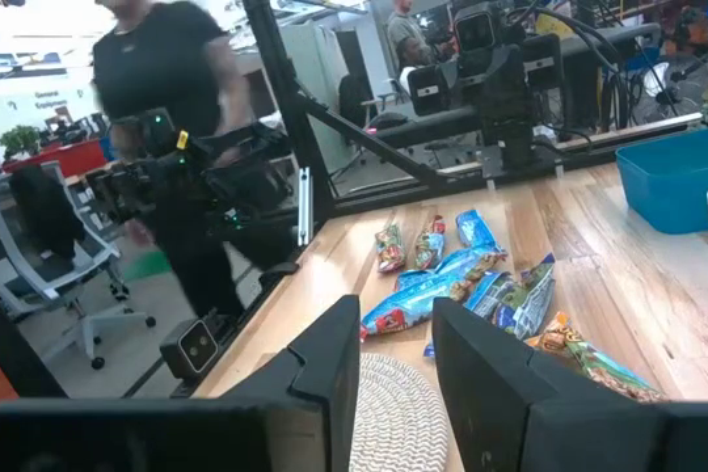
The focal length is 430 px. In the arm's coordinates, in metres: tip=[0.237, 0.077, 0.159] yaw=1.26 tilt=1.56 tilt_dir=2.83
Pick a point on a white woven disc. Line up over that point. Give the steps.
White woven disc: at (400, 434)
Spot straight below the gripper: below the image
Gap right in the image ≈ -0.025 m
Gap up in the image ≈ 0.132 m
Image right, in the arm's axes = (cos(yaw), sin(yaw)) = (cos(1.26), sin(1.26)) = (0.306, 0.952)
Image up, in the arm's axes = (-sin(yaw), cos(yaw)) = (-0.952, 0.306)
Move = gap right · image right + gap up · image up = -0.025 · (0.306, 0.952) + 0.132 · (-0.952, 0.306) = (-0.133, 0.017) m
New position = tip + move = (0.237, 0.077) + (-0.133, 0.017) = (0.104, 0.094) m
Length of the move = √((-0.133)² + 0.017²) = 0.134 m
Lined up before the move (within 0.02 m)? 0.134 ≥ 0.02, so no
